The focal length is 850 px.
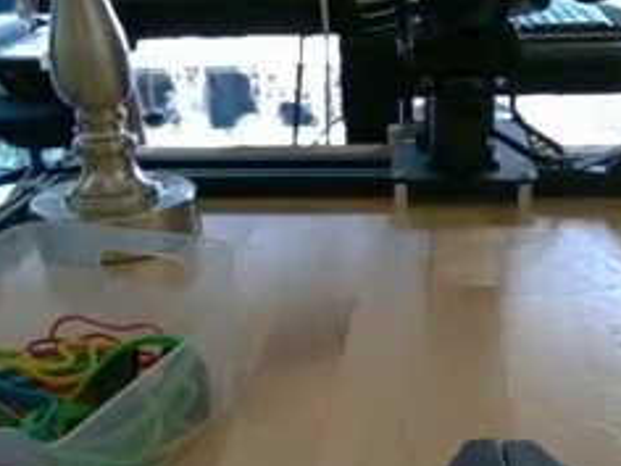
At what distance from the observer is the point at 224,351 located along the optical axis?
1.600ft

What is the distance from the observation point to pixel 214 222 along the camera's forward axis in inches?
28.10

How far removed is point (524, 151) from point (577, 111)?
0.342 metres

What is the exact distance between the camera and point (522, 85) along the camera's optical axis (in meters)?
1.039

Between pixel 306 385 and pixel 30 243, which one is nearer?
pixel 306 385

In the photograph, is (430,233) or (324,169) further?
(324,169)

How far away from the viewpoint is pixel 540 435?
398 mm

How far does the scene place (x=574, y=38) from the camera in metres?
1.020

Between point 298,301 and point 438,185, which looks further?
point 438,185

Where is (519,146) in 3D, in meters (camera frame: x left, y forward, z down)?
(-0.190, 0.768, -0.078)

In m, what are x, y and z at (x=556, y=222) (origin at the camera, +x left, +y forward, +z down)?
(-0.198, 0.671, -0.008)

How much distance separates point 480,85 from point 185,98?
248.6 cm

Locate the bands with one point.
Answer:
[48, 377]

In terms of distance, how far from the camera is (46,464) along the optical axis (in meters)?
0.320

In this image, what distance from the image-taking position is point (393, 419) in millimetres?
420

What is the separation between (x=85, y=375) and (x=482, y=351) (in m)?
0.219

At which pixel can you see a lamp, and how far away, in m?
[88,101], 0.606 m

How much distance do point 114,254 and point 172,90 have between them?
8.354ft

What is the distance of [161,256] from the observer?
625 mm
